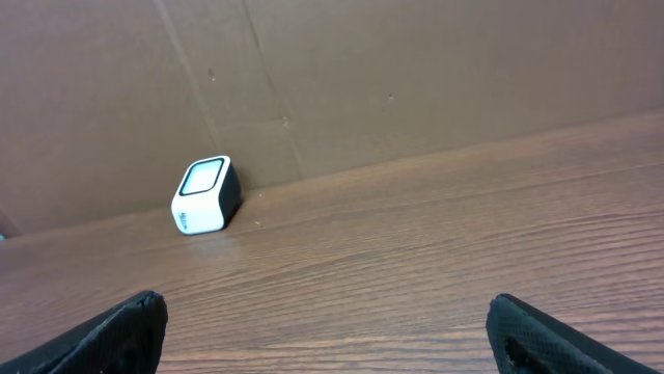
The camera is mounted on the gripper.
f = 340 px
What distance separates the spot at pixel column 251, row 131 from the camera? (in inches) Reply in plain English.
From where the picture was taken, the spot at pixel column 251, row 131 is about 24.8 inches away.

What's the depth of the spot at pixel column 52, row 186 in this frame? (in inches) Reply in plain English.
The range from the camera to the spot at pixel column 52, row 186 is 30.0 inches.

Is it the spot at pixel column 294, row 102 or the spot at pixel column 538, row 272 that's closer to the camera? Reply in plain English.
Measured from the camera, the closer of the spot at pixel column 294, row 102 and the spot at pixel column 538, row 272 is the spot at pixel column 538, row 272.

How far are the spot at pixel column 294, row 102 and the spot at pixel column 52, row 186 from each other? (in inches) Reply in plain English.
The spot at pixel column 52, row 186 lies at a distance from the spot at pixel column 294, row 102 of about 24.2 inches.

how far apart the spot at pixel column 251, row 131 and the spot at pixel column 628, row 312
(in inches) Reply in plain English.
The distance from the spot at pixel column 251, row 131 to the spot at pixel column 628, row 312 is 22.3 inches.

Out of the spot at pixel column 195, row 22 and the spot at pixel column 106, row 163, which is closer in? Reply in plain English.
Looking at the spot at pixel column 195, row 22 and the spot at pixel column 106, row 163, the camera sits closer to the spot at pixel column 195, row 22.

